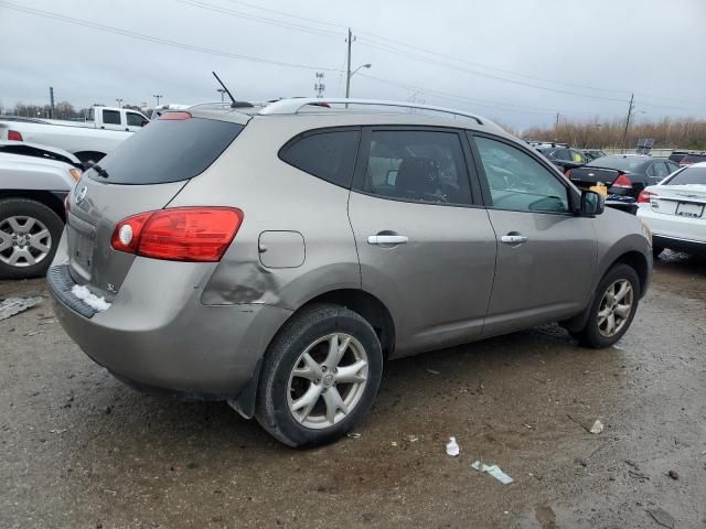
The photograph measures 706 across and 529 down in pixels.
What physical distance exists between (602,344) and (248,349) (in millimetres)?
3263

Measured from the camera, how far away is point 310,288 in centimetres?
269

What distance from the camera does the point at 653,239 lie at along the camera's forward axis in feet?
26.4

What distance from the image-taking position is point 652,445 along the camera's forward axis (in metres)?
3.25

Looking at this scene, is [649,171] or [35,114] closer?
[649,171]

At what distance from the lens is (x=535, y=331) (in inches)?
202

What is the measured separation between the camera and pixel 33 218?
18.5 feet

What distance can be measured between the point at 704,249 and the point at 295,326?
6766 millimetres

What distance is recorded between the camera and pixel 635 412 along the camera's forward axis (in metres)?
3.65

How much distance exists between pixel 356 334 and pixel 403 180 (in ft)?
3.05

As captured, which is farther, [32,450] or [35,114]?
[35,114]

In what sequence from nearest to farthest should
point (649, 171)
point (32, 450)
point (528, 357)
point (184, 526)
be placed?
point (184, 526), point (32, 450), point (528, 357), point (649, 171)

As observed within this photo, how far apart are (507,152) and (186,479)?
2786 mm

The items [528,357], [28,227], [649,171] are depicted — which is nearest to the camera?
[528,357]

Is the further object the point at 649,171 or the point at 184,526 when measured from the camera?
the point at 649,171

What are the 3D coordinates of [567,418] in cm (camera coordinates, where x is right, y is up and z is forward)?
(132, -94, 352)

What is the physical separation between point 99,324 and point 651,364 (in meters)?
4.01

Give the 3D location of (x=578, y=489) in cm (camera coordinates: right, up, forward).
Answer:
(110, -110, 279)

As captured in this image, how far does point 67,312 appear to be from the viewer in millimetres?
2762

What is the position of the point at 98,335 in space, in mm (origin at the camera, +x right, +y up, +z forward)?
(-1126, -315, 2543)

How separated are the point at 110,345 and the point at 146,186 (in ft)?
2.43

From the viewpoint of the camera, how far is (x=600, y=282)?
4.43m

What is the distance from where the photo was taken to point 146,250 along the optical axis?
247cm
